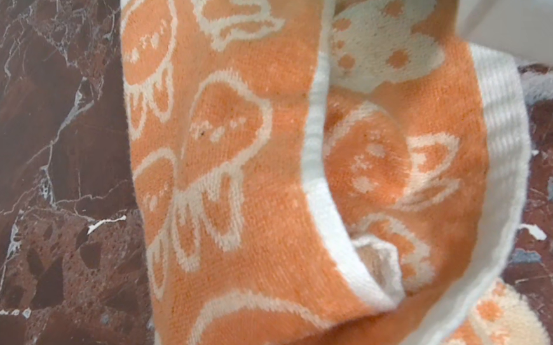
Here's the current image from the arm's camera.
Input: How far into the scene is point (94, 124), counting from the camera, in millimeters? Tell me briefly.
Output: About 260 mm.
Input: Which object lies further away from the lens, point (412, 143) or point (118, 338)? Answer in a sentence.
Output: Point (118, 338) is further.
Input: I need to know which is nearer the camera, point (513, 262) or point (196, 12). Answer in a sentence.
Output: That's point (513, 262).
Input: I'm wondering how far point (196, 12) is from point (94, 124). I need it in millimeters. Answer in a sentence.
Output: That's roughly 109 mm.
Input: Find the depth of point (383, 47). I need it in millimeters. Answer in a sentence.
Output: Point (383, 47) sits about 191 mm away.
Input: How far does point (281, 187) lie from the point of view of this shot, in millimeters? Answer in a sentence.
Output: I'd say 122 mm.
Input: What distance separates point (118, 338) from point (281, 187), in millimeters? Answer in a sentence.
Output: I get 138 mm.
